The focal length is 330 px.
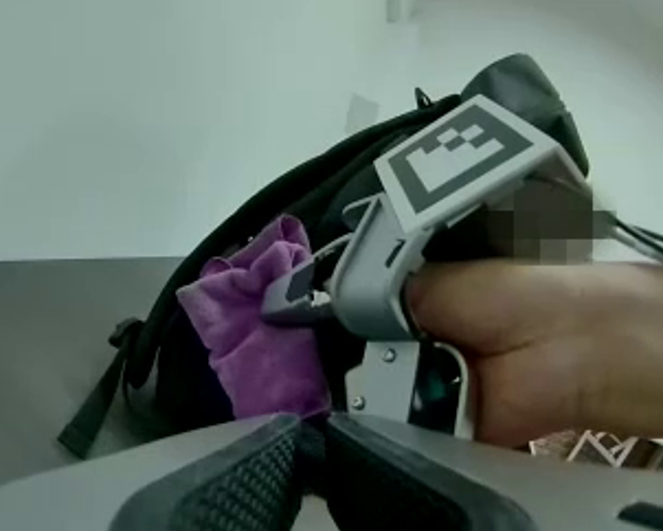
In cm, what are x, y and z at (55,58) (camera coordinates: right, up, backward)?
(-34.5, 26.1, -29.7)

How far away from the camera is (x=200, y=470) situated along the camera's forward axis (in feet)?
0.223

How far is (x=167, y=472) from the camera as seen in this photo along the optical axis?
6.5cm

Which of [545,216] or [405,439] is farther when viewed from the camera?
[545,216]

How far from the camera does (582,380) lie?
102 millimetres

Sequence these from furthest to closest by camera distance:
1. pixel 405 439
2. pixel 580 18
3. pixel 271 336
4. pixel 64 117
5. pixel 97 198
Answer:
pixel 580 18, pixel 97 198, pixel 64 117, pixel 271 336, pixel 405 439

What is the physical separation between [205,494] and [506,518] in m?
0.062

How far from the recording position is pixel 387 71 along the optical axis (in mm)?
1684

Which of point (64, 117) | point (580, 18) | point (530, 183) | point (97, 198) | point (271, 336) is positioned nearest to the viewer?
point (530, 183)

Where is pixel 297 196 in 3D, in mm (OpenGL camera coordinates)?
(-31, 64, -302)

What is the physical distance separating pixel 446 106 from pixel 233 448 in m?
0.326

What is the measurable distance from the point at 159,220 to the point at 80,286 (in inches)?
11.25

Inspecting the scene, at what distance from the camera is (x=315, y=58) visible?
3.296 ft

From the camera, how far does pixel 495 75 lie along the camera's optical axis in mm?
245

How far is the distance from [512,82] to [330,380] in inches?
10.75

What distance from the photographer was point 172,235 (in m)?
0.725

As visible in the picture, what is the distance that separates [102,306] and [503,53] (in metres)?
2.197

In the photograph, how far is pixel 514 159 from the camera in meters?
0.108

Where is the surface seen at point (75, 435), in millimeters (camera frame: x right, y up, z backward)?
(-185, -128, -191)

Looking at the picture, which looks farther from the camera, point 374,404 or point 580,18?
point 580,18

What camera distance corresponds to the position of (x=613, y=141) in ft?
5.059

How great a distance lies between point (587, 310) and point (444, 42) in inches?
82.29

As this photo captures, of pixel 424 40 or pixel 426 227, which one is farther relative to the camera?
pixel 424 40
